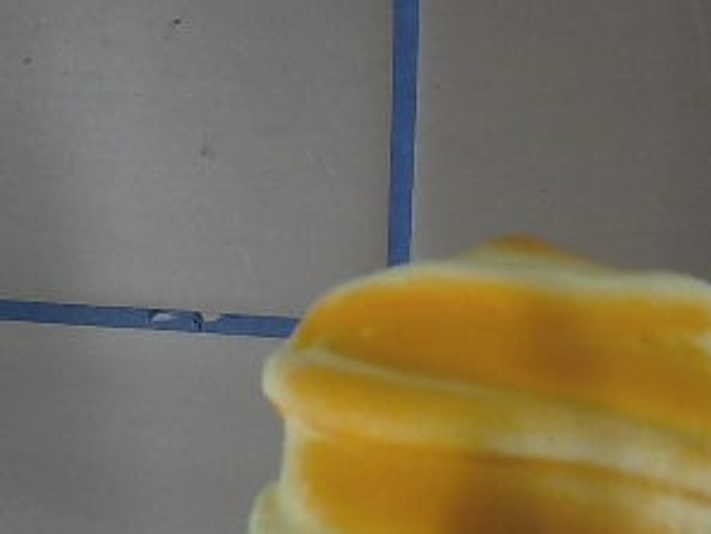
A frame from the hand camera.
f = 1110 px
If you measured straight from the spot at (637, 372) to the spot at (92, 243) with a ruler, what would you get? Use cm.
38.0 centimetres
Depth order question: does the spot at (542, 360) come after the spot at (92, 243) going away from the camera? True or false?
False
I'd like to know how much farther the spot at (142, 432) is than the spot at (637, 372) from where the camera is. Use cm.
37.1 centimetres
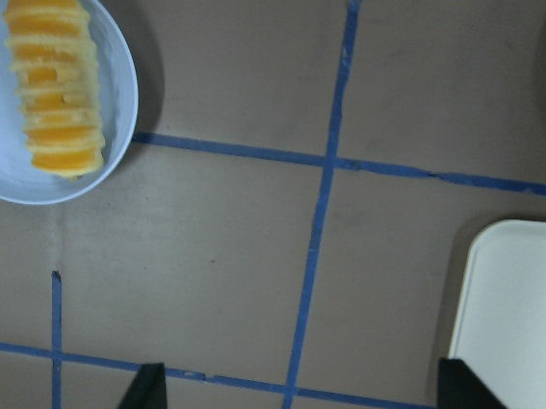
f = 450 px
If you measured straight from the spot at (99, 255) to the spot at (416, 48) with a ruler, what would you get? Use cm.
34.4 centimetres
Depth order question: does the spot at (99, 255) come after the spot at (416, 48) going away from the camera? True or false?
True
